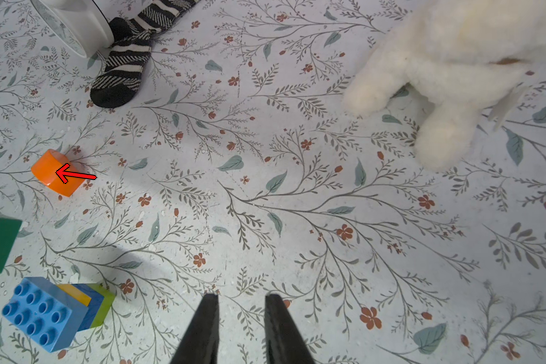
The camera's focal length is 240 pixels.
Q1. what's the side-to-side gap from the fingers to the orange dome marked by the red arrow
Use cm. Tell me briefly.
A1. Approximately 24.4 cm to the left.

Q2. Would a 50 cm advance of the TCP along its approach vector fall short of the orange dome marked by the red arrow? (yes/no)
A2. no

